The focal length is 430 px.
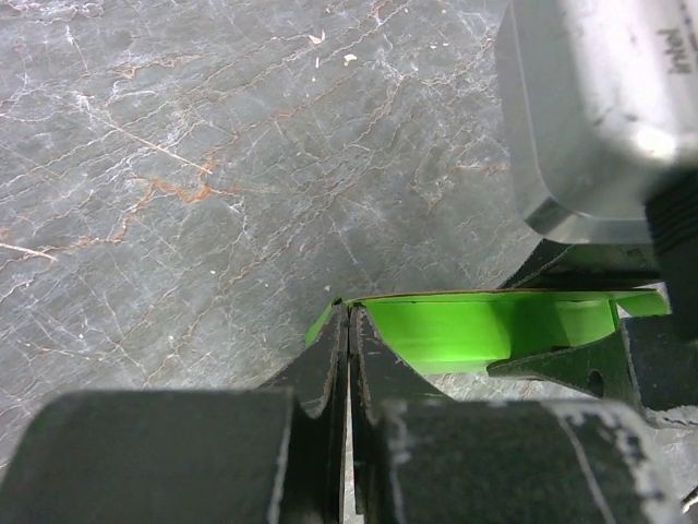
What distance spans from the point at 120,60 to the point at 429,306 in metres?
0.223

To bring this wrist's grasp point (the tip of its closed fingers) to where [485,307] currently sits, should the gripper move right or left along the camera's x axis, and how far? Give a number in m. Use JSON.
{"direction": "right", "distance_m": 0.056}

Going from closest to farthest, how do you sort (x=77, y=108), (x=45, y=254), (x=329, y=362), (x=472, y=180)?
(x=329, y=362), (x=45, y=254), (x=77, y=108), (x=472, y=180)

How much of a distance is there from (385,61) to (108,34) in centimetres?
16.9

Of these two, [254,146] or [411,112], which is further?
[411,112]

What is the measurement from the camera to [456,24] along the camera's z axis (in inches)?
12.27

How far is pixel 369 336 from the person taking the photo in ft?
0.378

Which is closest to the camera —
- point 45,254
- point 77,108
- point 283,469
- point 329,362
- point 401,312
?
point 283,469

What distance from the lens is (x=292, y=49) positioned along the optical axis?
0.272 meters

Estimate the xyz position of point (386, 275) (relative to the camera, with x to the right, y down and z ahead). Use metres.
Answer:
(0.018, 0.007, 0.252)

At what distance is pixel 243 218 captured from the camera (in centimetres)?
23.9

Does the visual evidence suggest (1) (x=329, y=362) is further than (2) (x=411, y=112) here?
No

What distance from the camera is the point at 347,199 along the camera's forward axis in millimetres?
258

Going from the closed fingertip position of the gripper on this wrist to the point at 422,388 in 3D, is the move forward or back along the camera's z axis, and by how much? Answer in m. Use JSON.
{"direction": "back", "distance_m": 0.066}

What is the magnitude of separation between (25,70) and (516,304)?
27.8cm

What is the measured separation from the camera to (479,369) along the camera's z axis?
198 millimetres

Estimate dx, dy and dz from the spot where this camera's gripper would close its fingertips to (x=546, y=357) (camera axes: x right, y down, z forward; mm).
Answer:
(70, 14, 1)

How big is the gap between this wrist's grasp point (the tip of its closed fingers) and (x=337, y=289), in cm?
9.4

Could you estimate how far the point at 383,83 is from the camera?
283 millimetres

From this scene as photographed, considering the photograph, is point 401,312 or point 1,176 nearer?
point 401,312

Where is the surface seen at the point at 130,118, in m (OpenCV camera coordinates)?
(-0.126, -0.081, 0.236)

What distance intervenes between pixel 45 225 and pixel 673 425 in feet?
0.853

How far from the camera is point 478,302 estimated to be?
0.174 metres

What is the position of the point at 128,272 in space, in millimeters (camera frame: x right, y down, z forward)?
(-117, 5, 218)

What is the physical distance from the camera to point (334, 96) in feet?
0.892

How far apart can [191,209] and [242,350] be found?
8.2 cm

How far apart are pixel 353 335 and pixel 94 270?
164mm
